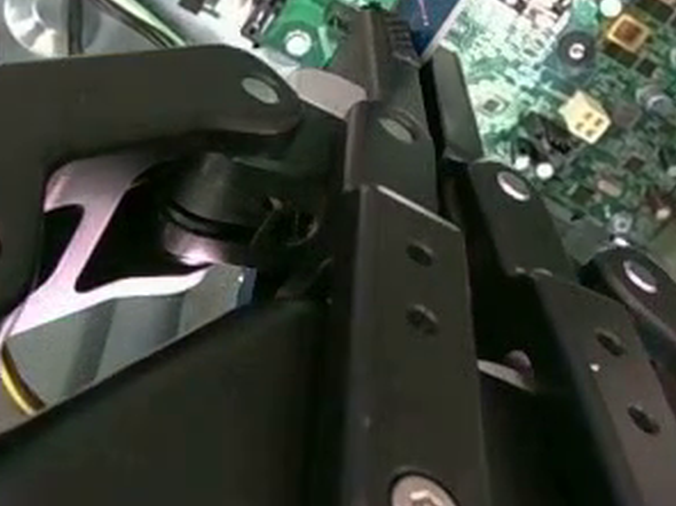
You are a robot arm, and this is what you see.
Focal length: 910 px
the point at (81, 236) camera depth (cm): 10.1
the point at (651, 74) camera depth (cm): 28.7
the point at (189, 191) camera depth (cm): 11.2
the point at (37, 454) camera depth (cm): 6.7
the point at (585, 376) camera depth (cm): 9.2
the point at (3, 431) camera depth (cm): 7.0
